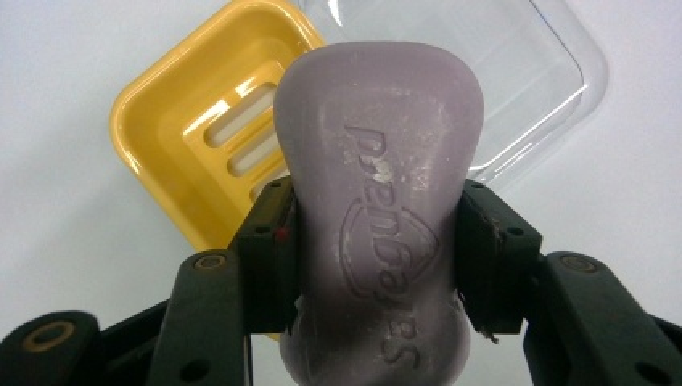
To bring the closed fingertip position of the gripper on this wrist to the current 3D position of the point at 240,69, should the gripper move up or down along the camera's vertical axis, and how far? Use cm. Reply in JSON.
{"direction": "up", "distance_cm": 5.8}

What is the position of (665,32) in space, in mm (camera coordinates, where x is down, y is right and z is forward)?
(-79, 159, 171)

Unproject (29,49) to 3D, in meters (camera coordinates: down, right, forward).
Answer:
(-0.072, -0.155, 0.173)

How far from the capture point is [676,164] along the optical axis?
0.18 metres

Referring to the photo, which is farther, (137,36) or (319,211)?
(137,36)

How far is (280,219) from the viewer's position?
78mm

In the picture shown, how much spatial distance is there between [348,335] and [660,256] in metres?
0.19

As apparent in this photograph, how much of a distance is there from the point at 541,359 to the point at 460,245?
1.12 inches

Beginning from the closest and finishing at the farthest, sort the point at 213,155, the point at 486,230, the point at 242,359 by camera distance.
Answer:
the point at 242,359 < the point at 486,230 < the point at 213,155

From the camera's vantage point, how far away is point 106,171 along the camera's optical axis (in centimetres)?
17.8

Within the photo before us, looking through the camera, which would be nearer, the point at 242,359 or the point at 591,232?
the point at 242,359

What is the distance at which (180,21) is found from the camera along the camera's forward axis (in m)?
0.17

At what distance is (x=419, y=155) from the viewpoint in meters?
0.08

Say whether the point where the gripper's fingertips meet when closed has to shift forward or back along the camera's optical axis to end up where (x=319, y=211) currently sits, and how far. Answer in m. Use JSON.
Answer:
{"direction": "back", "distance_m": 0.032}

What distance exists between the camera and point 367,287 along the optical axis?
7.6 cm

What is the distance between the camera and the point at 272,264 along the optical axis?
2.83 inches

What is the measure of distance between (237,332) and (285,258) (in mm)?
25

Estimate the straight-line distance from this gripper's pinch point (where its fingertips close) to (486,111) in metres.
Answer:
0.10

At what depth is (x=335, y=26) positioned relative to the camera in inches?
6.70

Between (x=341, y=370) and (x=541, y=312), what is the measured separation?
4.3cm

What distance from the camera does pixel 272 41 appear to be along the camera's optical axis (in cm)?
15.3

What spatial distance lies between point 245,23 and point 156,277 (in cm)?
13.4

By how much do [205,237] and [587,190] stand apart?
0.19 metres

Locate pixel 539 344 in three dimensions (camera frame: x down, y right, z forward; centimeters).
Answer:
(3.0, 3.9, 6.8)

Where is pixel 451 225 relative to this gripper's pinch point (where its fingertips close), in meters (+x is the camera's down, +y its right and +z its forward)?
(0.006, 0.017, -0.028)

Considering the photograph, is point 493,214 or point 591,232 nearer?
point 493,214

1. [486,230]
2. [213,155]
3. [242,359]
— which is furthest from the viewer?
[213,155]
